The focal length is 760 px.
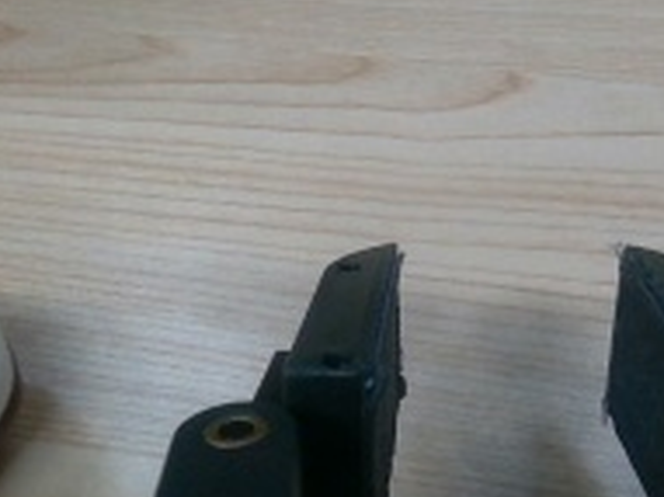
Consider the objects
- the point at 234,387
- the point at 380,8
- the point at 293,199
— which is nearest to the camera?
the point at 234,387

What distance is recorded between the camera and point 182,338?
0.135 meters

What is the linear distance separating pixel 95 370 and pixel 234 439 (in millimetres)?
70

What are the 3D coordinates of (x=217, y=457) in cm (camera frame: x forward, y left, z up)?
(6.7, 1.0, -1.8)

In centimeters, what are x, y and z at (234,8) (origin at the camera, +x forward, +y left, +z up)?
(18.7, 2.2, 5.7)

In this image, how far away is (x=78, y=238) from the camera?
15.0 cm

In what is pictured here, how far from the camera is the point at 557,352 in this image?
0.125 metres

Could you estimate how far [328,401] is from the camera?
7.2 centimetres

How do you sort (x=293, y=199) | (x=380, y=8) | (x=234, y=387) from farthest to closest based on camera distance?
1. (x=380, y=8)
2. (x=293, y=199)
3. (x=234, y=387)

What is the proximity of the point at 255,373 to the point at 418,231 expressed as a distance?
0.133 feet

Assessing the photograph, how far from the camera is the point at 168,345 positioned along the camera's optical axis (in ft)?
0.441

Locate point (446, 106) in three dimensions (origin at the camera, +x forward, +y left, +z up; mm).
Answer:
(162, -25, 31)

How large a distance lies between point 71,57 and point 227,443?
136 millimetres

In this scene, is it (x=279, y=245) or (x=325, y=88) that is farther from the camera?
(x=325, y=88)

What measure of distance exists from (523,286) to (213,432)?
0.255 ft

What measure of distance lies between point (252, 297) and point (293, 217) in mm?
19

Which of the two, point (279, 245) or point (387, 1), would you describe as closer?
point (279, 245)

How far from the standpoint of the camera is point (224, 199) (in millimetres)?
153

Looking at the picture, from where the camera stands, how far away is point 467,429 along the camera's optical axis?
119 millimetres

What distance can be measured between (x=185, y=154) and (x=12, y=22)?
6.4cm

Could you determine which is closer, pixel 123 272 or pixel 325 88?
pixel 123 272

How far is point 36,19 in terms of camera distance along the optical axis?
7.54 inches

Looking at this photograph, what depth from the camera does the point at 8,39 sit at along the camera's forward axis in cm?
18.8
